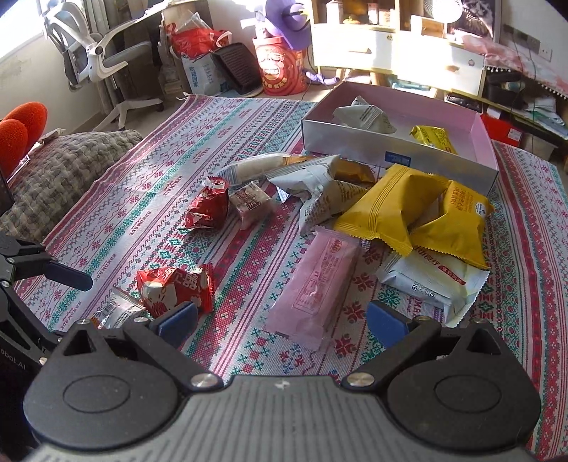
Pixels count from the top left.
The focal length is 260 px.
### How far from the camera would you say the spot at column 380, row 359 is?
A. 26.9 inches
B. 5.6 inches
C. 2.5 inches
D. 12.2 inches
C.

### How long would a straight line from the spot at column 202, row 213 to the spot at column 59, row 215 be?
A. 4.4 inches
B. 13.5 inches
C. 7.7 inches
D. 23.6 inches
B.

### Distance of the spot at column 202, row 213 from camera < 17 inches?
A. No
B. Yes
B.

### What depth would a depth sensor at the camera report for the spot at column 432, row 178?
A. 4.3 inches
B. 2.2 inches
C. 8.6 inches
C.

